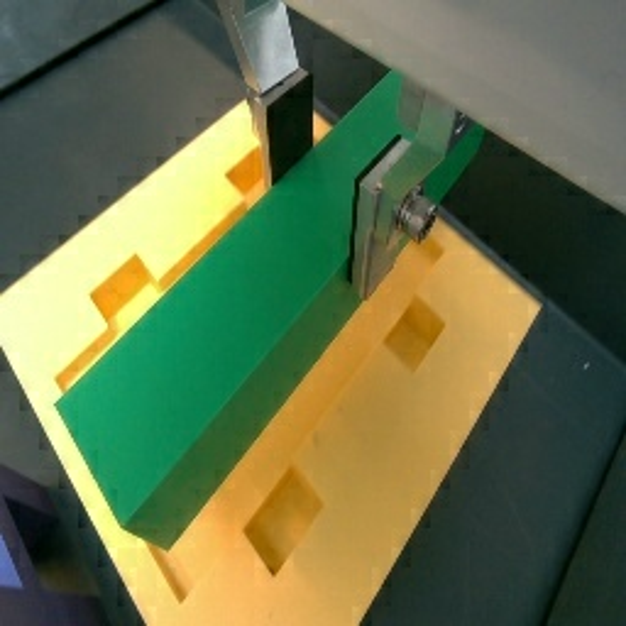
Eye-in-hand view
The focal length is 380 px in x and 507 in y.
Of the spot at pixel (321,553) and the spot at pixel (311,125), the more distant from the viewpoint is the spot at pixel (321,553).
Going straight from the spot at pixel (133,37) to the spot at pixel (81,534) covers 38 centimeters.
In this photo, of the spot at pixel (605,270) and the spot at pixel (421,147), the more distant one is the spot at pixel (605,270).
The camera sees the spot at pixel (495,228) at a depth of 29 centimeters.
